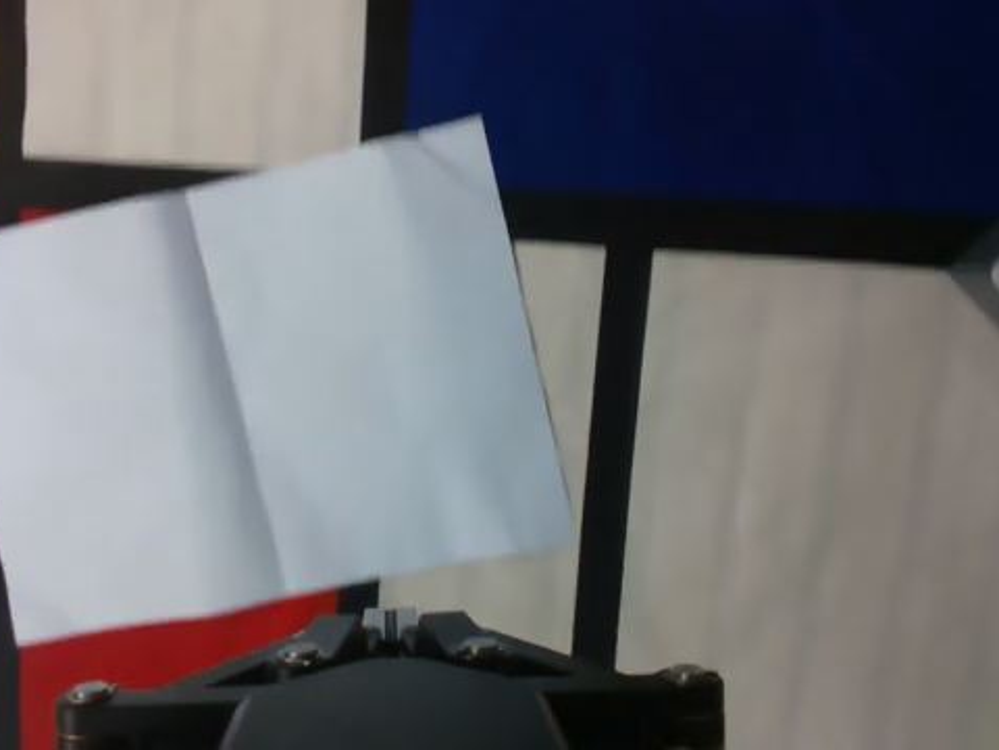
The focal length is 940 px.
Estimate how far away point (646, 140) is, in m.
0.426
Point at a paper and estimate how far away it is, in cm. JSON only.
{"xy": [238, 361], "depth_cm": 45.9}
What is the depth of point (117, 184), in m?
0.456
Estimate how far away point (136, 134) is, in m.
0.452
